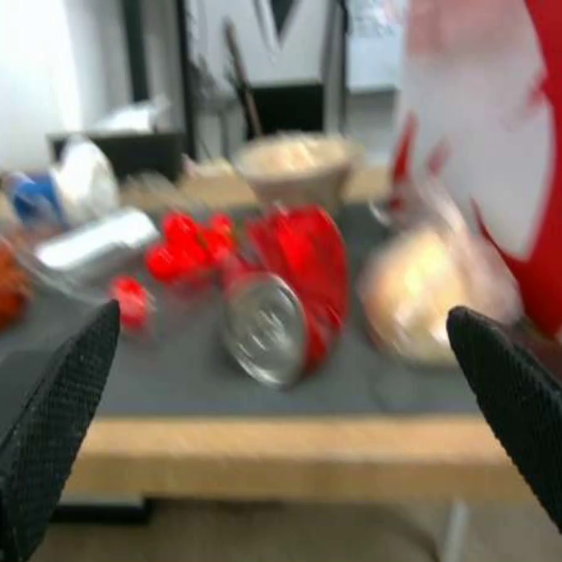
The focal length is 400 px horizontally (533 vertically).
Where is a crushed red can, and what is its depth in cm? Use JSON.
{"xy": [289, 253], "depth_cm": 29.4}
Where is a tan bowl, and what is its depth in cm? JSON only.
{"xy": [292, 178], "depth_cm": 38.8}
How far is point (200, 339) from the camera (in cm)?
30.0
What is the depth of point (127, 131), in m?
0.70
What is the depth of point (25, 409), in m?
0.08
